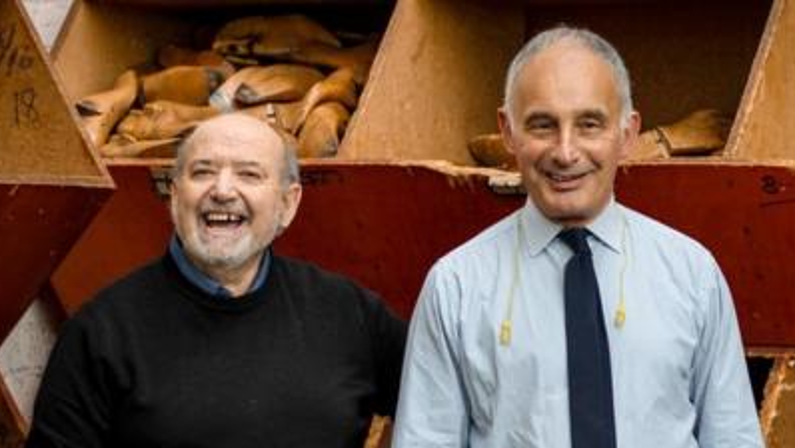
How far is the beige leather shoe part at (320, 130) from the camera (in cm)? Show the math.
Opposite edges: (323, 102), (323, 158)
True span: about 13.1 cm
Span in the image = 158 - 102 = 56 px
Focal length: about 2120 px
Depth = focal length * true span / span in the image = 2120 * 13.1 / 56 = 495.9 cm
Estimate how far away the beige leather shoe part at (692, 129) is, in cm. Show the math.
Opposite edges: (665, 146), (730, 120)
True span: about 16.2 cm
Span in the image = sqrt((730 - 665)^2 + (146 - 120)^2) = 70 px
Depth = focal length * true span / span in the image = 2120 * 16.2 / 70 = 490.6 cm
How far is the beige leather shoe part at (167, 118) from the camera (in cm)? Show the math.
Opposite edges: (119, 122), (218, 114)
True span: about 25.1 cm
Span in the image = sqrt((218 - 119)^2 + (122 - 114)^2) = 99 px
Depth = focal length * true span / span in the image = 2120 * 25.1 / 99 = 537.5 cm
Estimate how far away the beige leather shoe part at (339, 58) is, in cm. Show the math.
Opposite edges: (290, 52), (366, 81)
True span: about 21.5 cm
Span in the image = sqrt((366 - 290)^2 + (81 - 52)^2) = 81 px
Depth = focal length * true span / span in the image = 2120 * 21.5 / 81 = 562.7 cm
